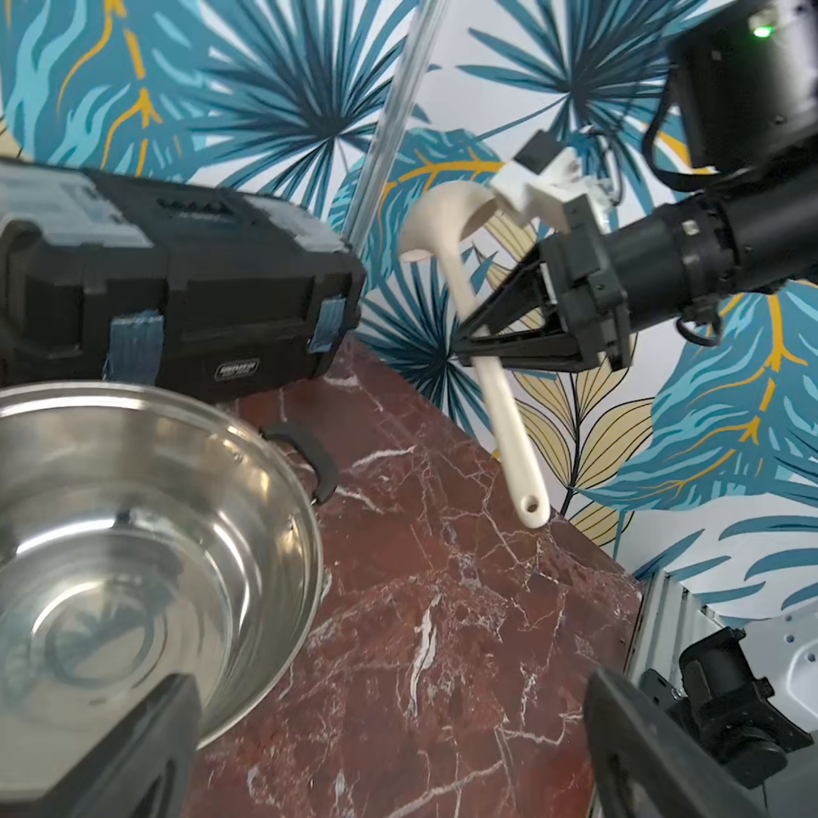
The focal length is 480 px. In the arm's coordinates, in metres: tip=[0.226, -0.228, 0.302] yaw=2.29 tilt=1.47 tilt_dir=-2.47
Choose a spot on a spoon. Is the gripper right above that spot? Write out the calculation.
Spoon: pixel (503, 411)
Spot straight below the gripper: below the image
Offset right in the image ~ 0.087 m
Offset up in the image ~ 0.191 m
Image right, in the arm's axes = (cos(yaw), sin(yaw)) = (cos(2.29), sin(2.29)) = (-0.659, 0.752)
Image up, in the arm's axes = (-sin(yaw), cos(yaw)) = (-0.752, -0.659)
Move = offset right * image right + offset up * image up = 0.087 * (-0.659, 0.752) + 0.191 * (-0.752, -0.659) = (-0.201, -0.060) m
Target = tip + move = (0.226, -0.228) + (-0.201, -0.060) = (0.025, -0.288) m
Length of the move = sqrt((-0.201)**2 + (-0.060)**2) = 0.210 m
Lined up (within 0.02 m)? 0.210 >= 0.02, so no
